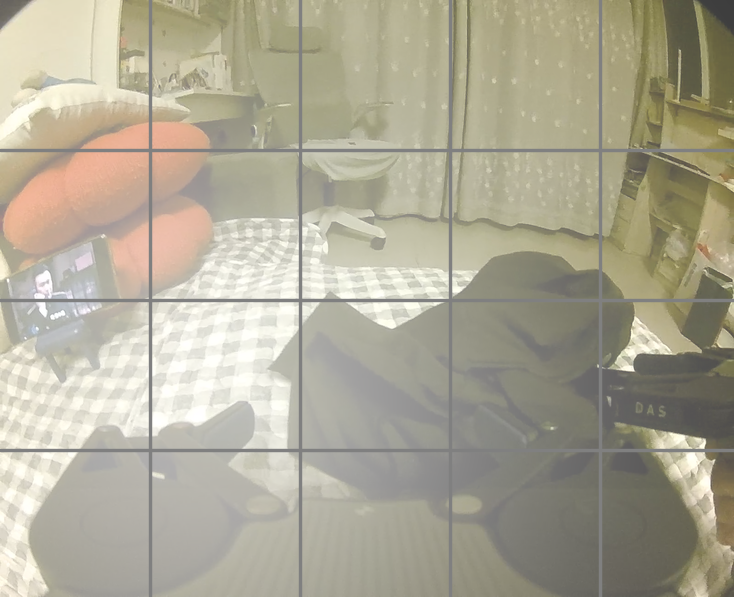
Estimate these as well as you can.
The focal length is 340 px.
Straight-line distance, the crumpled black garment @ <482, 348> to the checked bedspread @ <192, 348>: 26.5cm.
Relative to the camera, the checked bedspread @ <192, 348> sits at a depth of 30.8cm.
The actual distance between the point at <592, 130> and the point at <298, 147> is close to 170.3cm.
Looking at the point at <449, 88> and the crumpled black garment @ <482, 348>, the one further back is the point at <449, 88>.
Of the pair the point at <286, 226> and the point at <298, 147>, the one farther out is the point at <298, 147>.
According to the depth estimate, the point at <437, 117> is 154.9cm from the camera.
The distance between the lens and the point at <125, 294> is 35.7cm.
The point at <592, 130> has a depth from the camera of 146.3cm.
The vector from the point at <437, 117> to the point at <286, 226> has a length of 140.6cm.
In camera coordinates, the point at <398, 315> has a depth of 36.9cm.
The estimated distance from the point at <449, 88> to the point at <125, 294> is 177.1cm.
